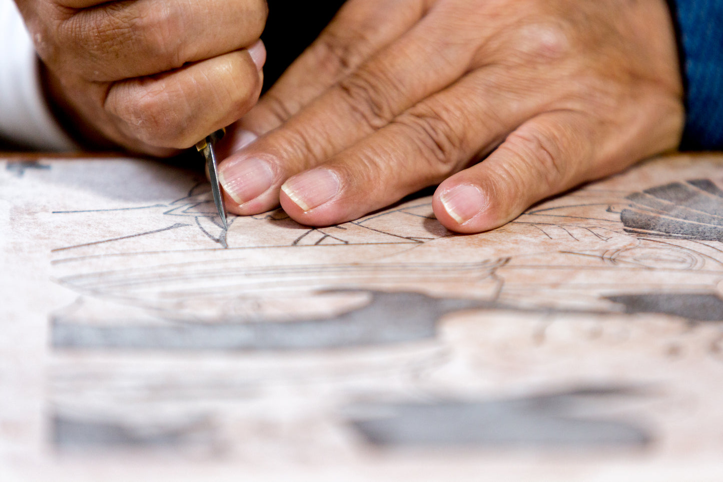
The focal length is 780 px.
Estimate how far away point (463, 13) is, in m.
0.246
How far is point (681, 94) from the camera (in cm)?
27.6
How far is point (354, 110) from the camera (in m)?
0.239
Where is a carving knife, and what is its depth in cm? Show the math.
Location: (214, 170)
Opposite edges: (208, 135), (224, 228)
Span in pixels = √((224 - 208)² + (228 - 135)²) = 94 px
Physical span ≈ 2.6 cm
Depth = focal length × physical span / span in pixels = 780 × 2.6 / 94 = 21.6 cm
